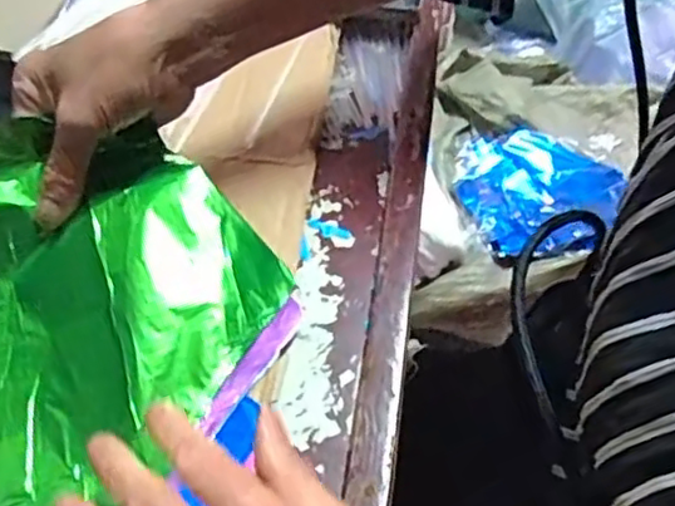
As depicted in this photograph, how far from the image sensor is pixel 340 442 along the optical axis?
1.230 feet

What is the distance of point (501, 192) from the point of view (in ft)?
3.62

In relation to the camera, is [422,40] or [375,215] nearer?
[375,215]

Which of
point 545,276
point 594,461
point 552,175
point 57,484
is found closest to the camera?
point 594,461

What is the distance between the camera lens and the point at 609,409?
0.26 m

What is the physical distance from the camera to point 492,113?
1177 mm

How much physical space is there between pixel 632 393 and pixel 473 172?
90.4cm

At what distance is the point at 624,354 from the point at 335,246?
216 millimetres

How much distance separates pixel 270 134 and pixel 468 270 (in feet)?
1.99

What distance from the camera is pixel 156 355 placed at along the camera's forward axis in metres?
0.38

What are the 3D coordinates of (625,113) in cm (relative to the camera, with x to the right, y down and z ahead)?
(47.2, -23.0, 131.0)

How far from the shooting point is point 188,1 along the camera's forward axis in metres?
0.39

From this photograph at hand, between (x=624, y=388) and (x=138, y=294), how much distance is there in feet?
0.77

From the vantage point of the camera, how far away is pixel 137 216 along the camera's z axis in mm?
411

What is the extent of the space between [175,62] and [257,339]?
0.495ft

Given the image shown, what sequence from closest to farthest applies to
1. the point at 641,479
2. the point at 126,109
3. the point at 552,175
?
the point at 641,479 → the point at 126,109 → the point at 552,175

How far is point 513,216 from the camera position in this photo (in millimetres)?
1068

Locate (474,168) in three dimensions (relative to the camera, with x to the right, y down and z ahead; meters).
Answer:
(0.198, -0.122, 1.136)

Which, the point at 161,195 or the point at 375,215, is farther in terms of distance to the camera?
the point at 375,215

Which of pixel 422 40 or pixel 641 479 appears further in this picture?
pixel 422 40

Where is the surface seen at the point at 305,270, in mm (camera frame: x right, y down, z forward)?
(-19, 10, 438)

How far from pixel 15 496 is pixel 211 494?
125 millimetres

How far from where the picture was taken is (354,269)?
438mm
